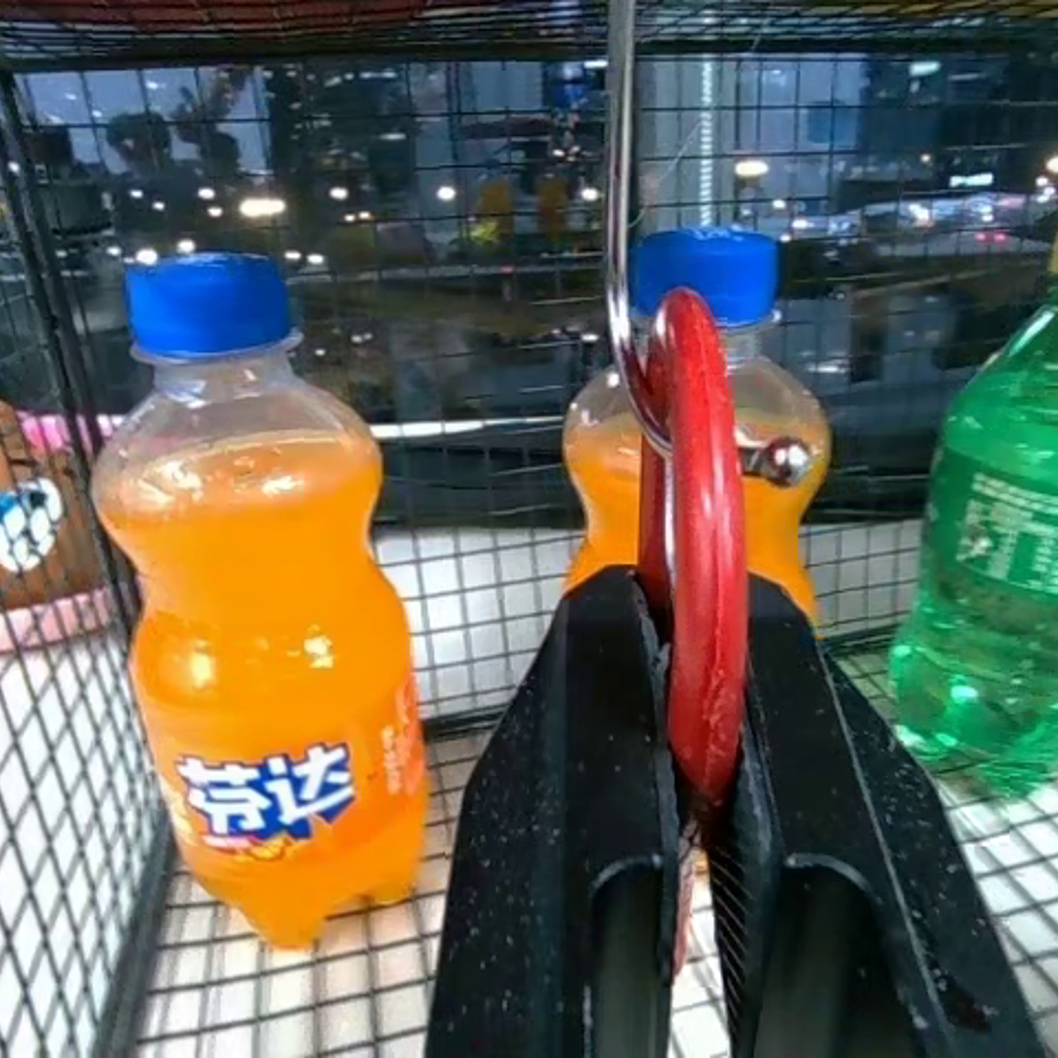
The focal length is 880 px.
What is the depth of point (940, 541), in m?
0.262
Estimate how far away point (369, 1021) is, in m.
0.208
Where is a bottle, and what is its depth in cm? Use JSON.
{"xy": [236, 486], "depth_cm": 17.7}
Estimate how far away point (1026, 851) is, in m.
0.246
